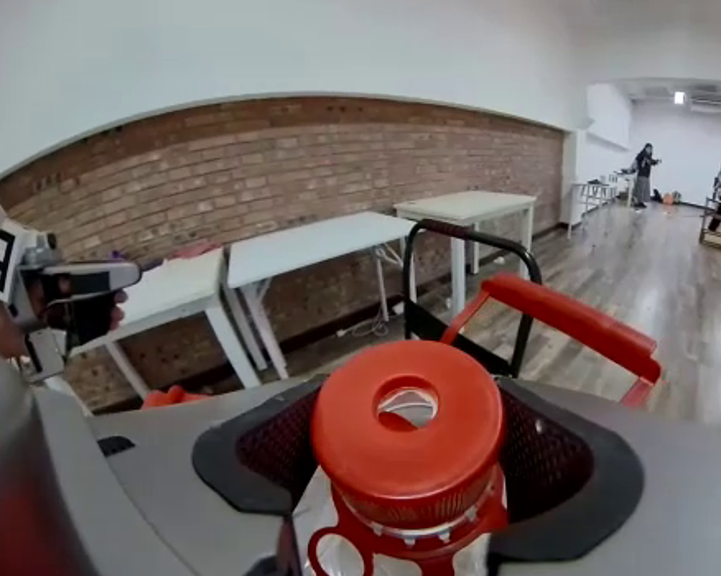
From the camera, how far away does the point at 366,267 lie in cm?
165.4

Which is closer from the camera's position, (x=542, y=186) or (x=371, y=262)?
(x=371, y=262)

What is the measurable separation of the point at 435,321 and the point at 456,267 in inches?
22.22

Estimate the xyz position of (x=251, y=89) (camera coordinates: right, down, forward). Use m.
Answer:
(-0.533, -0.859, 0.898)

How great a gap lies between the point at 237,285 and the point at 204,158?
758mm

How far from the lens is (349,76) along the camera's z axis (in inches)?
40.62

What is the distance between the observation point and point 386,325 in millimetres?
1703

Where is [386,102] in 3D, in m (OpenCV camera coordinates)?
(0.117, -1.135, 1.281)

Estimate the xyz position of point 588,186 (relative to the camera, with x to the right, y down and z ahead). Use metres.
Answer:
(2.823, -1.231, 2.135)

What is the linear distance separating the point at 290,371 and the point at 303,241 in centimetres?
81.2

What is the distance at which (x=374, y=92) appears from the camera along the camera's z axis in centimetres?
111.2

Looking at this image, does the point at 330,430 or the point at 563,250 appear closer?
the point at 330,430

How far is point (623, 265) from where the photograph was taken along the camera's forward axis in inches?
64.58

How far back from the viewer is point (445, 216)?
1.167 meters

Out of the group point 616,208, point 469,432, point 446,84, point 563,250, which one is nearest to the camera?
point 469,432

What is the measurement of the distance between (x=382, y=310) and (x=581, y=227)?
3.404 metres

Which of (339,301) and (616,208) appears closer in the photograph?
(339,301)

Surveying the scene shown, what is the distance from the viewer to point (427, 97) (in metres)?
1.234

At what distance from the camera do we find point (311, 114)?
3.798 feet

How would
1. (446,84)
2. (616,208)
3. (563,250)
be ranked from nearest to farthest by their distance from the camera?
(446,84), (563,250), (616,208)

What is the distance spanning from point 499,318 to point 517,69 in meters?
2.176

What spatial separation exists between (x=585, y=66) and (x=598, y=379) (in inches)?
144.14

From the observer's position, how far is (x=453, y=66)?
120.5 cm
